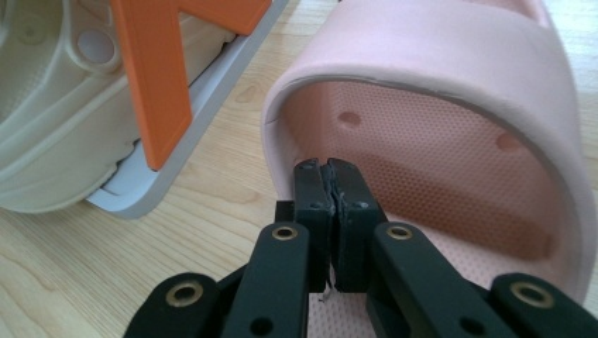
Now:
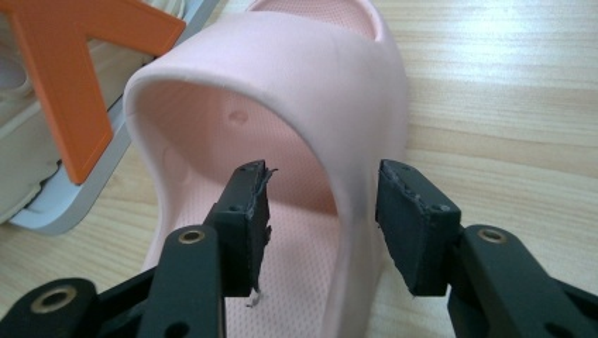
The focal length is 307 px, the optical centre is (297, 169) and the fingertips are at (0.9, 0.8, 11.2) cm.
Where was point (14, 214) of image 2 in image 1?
[91, 193]
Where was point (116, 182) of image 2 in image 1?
[191, 171]
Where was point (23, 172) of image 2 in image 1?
[102, 151]
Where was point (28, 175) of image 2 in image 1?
[107, 154]
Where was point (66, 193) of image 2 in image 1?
[144, 178]
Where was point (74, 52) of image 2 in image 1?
[165, 26]
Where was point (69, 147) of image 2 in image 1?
[151, 130]
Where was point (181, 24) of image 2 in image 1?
[267, 1]
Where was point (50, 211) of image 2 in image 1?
[126, 195]
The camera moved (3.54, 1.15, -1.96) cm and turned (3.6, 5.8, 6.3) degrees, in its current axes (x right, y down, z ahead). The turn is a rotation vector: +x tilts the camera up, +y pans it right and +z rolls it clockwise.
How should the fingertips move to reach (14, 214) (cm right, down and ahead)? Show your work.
Match in image 1: (91, 193)
Lens distortion: small
With the camera's turn undone = (91, 193) rotated by (-3.6, -5.8, -6.3) degrees = (46, 242)
Shift in x = 46 - 14 = 32 px
Pixels from centre = 46 - 297 = -251 px
Depth = (focal length * move right - pixels from centre * move ahead) / shift = (307 * 3.54 - (-251) * (-1.96)) / 32 = (1086.78 - 491.96) / 32 = 594.82 / 32 = 18.6 cm
Right of the camera ~ -17.3 cm
Down from the camera ~ 2.8 cm
From the fingertips = (right, down, depth) - fingertips = (-17.3, 2.8, 18.6) - (0.9, 0.8, 11.2) = (-18.2, 2.0, 7.4) cm
If I closed now, would that point be between the fingertips? no
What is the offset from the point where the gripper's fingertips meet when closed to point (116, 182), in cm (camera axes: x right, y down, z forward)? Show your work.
Match in image 1: (191, 171)
Lens distortion: small
With the camera's turn undone = (191, 171) rotated by (-3.6, -5.8, -6.3) degrees = (156, 205)
Shift in x = 156 - 116 = 40 px
Pixels from centre = 156 - 297 = -141 px
Depth = (focal length * move right - pixels from centre * move ahead) / shift = (307 * 3.54 - (-141) * (-1.96)) / 40 = (1086.78 - 276.36) / 40 = 810.42 / 40 = 20.3 cm
Right of the camera = (x - centre x) * depth / focal length = (116 - 297) * 20.3 / 307 = -12.0 cm
Down from the camera = (y - centre y) * depth / focal length = (182 - 169) * 20.3 / 307 = 0.9 cm
From the fingertips = (right, down, depth) - fingertips = (-12.0, 0.9, 20.3) - (0.9, 0.8, 11.2) = (-12.9, 0.1, 9.1) cm
If I closed now, would that point be between the fingertips? no
